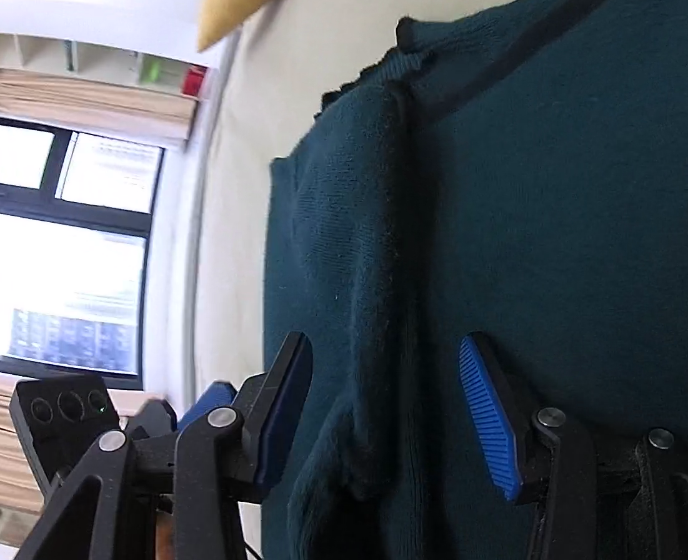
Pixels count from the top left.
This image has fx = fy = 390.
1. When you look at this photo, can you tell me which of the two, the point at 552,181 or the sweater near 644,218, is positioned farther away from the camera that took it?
The more distant is the point at 552,181.
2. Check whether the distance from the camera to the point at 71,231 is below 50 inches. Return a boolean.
False
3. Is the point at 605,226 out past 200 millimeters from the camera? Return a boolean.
False
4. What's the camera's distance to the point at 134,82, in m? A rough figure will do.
Roughly 2.19 meters from the viewpoint.
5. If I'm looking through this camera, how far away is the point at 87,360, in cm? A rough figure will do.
It's 221 centimeters away.
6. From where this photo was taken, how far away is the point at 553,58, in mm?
Depth: 101 millimeters.
